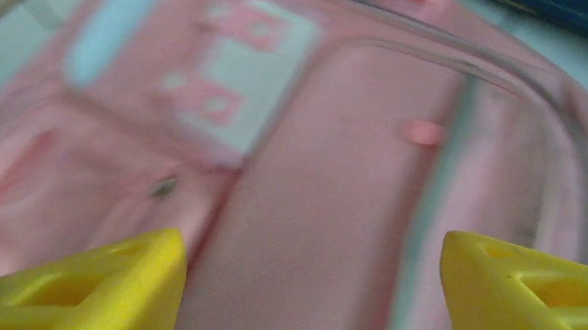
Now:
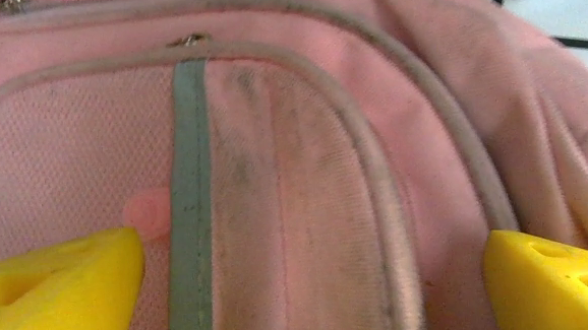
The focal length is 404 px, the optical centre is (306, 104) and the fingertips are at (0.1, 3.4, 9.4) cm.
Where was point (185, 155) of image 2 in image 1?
[458, 115]
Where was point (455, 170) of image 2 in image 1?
[579, 190]
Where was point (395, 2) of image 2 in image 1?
[575, 100]
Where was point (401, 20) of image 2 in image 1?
[576, 110]
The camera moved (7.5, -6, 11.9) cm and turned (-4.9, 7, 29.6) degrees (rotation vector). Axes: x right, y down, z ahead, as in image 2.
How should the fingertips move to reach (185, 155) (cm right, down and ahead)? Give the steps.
Same point in image 1: (458, 115)
Lens distortion: small
Without the rotation = (458, 115) rotated by (4.9, -7, -29.6) degrees = (385, 20)
Parallax in x = 385 - 185 = 200 px
Pixels from centre = 385 - 306 = 79 px
Depth = (focal length * move right - pixels from centre * move ahead) / parallax = (404 * 7.5 - 79 * 11.9) / 200 = (3030 - 940.1) / 200 = 2089.9 / 200 = 10.4 cm
Right of the camera = (x - centre x) * depth / focal length = (185 - 306) * 10.4 / 404 = -3.1 cm
Down from the camera = (y - centre y) * depth / focal length = (155 - 104) * 10.4 / 404 = 1.3 cm
From the fingertips = (right, down, depth) - fingertips = (-3.1, 1.3, 10.4) - (0.1, 3.4, 9.4) = (-3.2, -2.1, 1.0) cm
Is that point where the fingertips would close? no
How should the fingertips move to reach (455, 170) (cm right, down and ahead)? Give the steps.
Same point in image 1: (579, 190)
Lens distortion: small
Without the rotation = (579, 190) rotated by (4.9, -7, -29.6) degrees = (512, 28)
Parallax in y = 28 - 170 = -142 px
Pixels from centre = 28 - 104 = -76 px
Depth = (focal length * move down - pixels from centre * move ahead) / parallax = (404 * (-6) - (-76) * 11.9) / (-142) = (-2424 - (-904.4)) / (-142) = -1519.6 / (-142) = 10.7 cm
Right of the camera = (x - centre x) * depth / focal length = (455 - 306) * 10.7 / 404 = 3.9 cm
Down from the camera = (y - centre y) * depth / focal length = (170 - 104) * 10.7 / 404 = 1.7 cm
From the fingertips = (right, down, depth) - fingertips = (3.9, 1.7, 10.7) - (0.1, 3.4, 9.4) = (3.8, -1.7, 1.3) cm
Is that point where the fingertips would close? no
